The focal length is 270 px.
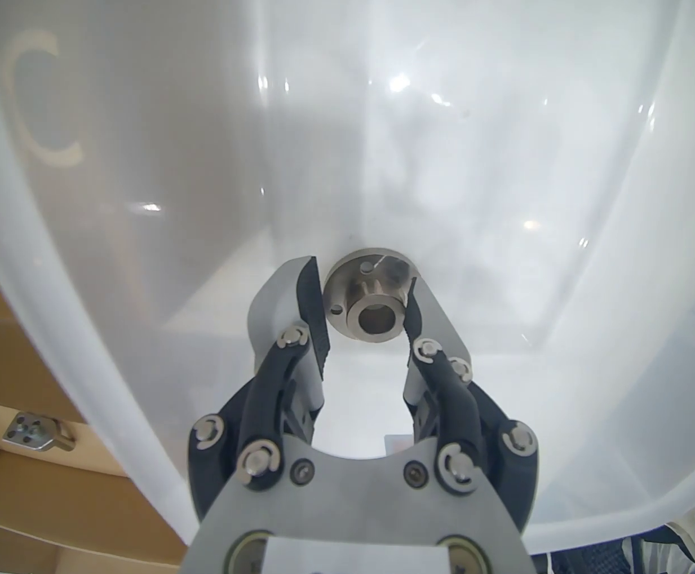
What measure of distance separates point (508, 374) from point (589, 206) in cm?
11.4

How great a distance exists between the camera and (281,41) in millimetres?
91

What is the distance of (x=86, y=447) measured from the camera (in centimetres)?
20.4

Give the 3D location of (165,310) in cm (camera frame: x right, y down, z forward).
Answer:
(-10.2, 1.3, 14.7)

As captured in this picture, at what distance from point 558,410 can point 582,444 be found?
0.228ft

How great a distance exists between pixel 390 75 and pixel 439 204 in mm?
56

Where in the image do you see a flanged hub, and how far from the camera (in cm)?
(371, 314), 13.6 cm

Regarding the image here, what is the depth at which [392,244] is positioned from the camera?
0.13 meters

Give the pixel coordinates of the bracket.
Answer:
(36, 431)

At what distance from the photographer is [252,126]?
0.11 m

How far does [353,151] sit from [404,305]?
73 millimetres

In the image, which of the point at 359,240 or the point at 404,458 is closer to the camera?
the point at 404,458

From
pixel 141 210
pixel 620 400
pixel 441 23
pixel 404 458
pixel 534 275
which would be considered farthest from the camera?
pixel 620 400

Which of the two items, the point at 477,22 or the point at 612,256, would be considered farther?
the point at 612,256

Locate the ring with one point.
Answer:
(344, 288)

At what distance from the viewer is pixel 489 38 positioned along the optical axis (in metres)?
0.09

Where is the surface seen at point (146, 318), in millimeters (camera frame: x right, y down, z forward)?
(-115, 18, 148)

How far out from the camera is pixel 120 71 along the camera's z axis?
0.09 metres

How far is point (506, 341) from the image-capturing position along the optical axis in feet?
0.55

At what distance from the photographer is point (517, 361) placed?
0.18m
